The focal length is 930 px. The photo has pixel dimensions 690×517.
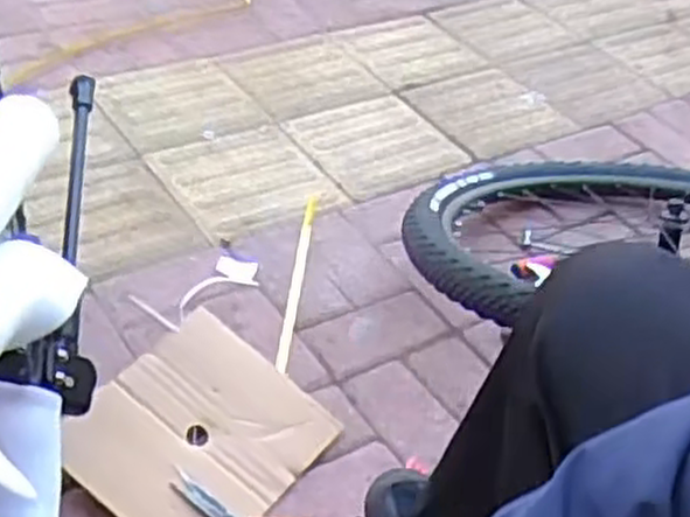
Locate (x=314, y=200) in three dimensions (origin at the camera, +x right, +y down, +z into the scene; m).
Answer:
(-0.045, -0.086, 1.391)

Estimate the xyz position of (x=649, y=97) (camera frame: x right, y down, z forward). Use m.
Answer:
(0.549, -0.289, 1.689)

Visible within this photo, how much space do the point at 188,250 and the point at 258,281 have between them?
109 millimetres

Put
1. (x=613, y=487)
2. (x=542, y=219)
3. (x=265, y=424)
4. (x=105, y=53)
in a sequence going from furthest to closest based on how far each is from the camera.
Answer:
(x=105, y=53) > (x=542, y=219) > (x=265, y=424) > (x=613, y=487)

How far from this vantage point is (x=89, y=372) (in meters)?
0.743

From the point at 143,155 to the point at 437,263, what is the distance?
1.880 ft

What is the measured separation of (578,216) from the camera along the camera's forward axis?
1365 millimetres

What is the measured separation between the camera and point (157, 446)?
0.995 meters

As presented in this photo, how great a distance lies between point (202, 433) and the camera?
1019 millimetres

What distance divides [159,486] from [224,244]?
428mm

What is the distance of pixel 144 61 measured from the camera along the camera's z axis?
1.644m

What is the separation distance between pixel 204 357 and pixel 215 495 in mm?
172

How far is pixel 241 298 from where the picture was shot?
4.036 feet

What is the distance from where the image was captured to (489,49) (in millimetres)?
1779

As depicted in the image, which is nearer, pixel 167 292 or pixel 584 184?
pixel 167 292

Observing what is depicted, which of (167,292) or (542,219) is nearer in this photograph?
(167,292)

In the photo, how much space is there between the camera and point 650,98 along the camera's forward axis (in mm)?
1686

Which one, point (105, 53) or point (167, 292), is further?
point (105, 53)

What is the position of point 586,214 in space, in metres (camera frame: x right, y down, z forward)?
(0.354, -0.064, 1.362)

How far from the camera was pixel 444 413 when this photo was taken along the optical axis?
1114mm

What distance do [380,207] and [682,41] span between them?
81.1 cm

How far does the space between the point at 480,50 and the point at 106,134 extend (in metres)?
0.725

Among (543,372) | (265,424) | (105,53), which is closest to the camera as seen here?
(543,372)
